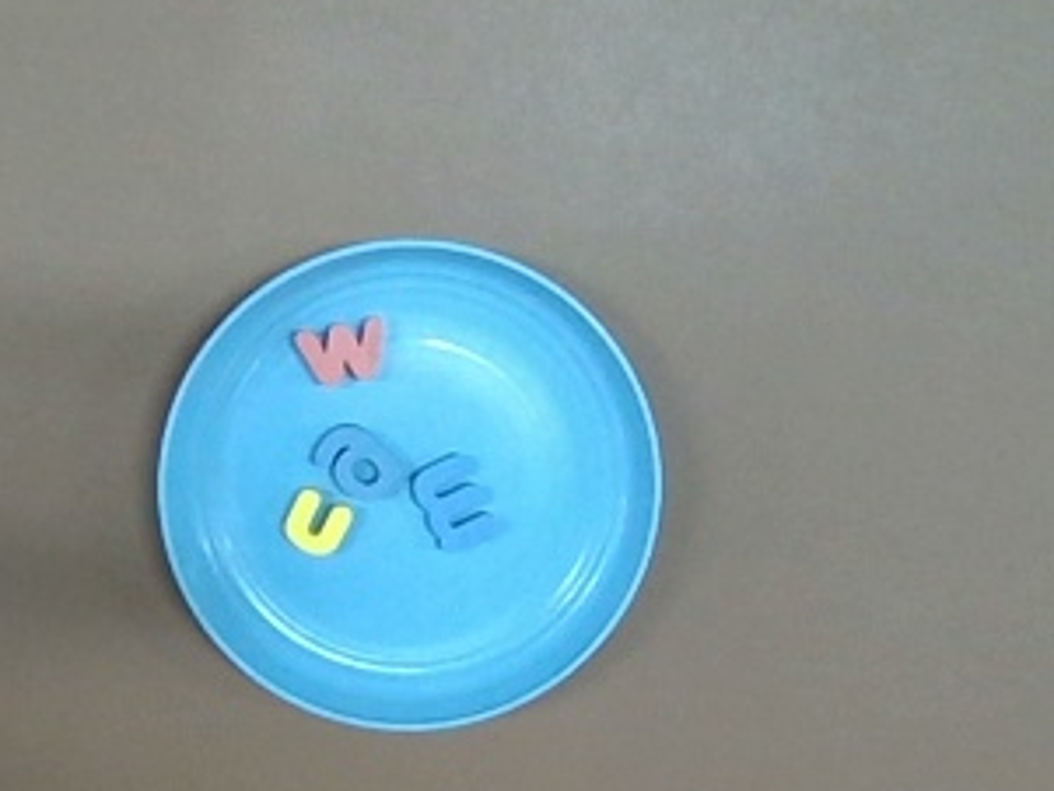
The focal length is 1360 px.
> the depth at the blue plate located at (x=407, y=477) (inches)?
21.8 in
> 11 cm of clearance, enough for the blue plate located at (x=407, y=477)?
no
